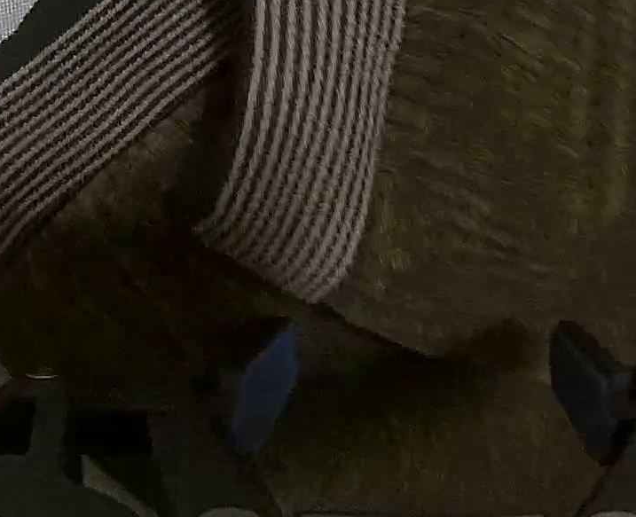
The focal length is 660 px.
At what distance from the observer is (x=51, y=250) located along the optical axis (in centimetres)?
13.3

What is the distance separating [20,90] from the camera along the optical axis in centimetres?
11.9

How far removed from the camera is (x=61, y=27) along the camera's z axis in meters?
0.12

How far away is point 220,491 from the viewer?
0.07 metres

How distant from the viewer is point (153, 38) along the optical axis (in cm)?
11.9

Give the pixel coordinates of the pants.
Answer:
(622,76)

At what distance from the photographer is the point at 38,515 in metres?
0.07

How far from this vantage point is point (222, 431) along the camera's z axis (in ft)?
0.29
